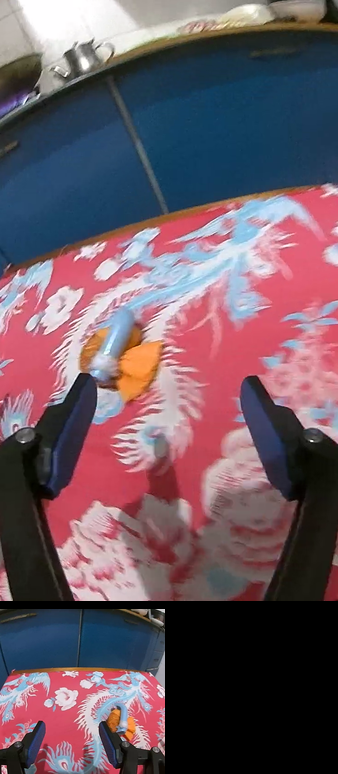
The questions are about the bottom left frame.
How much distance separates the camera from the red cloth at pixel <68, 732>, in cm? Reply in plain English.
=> The camera is 19.4 centimeters from the red cloth at pixel <68, 732>.
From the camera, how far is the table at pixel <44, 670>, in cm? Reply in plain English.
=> Looks like 34.1 centimeters.
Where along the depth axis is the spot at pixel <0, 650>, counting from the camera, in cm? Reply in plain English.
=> I'd say 34.3 centimeters.
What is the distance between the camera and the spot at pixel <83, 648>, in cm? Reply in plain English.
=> The spot at pixel <83, 648> sits about 55.3 centimeters away.
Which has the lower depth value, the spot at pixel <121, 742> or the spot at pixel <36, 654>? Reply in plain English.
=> That would be the spot at pixel <121, 742>.
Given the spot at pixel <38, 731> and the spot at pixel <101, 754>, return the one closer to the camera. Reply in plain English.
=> Closer: the spot at pixel <38, 731>
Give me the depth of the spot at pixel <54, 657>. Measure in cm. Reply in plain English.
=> That's 50.8 centimeters.
